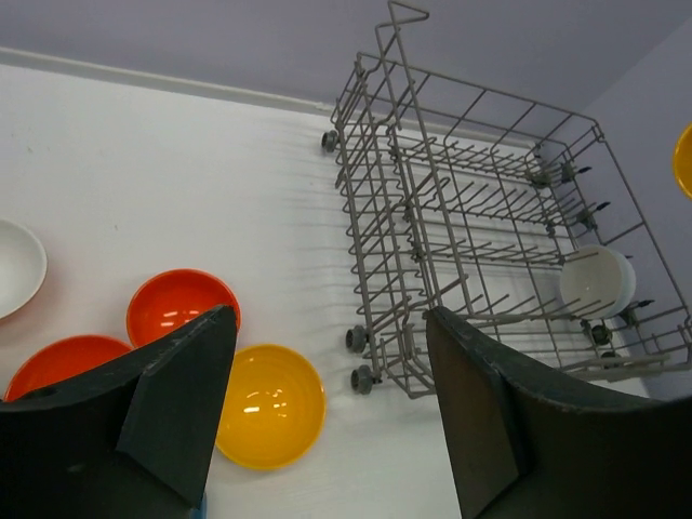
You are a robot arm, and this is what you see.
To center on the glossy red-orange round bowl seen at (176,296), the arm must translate left.
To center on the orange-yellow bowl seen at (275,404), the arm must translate left.
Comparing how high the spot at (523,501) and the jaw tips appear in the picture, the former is lower.
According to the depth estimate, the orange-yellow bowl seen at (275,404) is 45.7 centimeters from the camera.
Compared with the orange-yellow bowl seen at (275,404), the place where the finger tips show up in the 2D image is higher.
